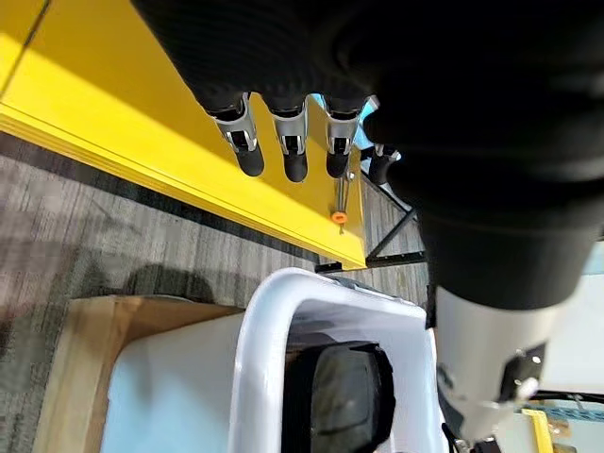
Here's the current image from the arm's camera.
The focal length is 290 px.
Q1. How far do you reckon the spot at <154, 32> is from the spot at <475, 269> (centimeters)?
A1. The distance separating the spot at <154, 32> and the spot at <475, 269> is roughly 9.3 cm.

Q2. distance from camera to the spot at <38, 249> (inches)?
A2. The distance from the camera to the spot at <38, 249> is 16.8 in.

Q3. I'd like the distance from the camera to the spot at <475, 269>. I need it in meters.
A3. The camera sees the spot at <475, 269> at a depth of 0.063 m.

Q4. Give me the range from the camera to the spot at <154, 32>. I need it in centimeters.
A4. Relative to the camera, the spot at <154, 32> sits at a depth of 7.2 cm.

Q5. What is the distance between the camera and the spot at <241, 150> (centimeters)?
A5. The spot at <241, 150> appears at a camera distance of 15.9 cm.

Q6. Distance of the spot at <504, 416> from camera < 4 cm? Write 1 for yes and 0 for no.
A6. 0

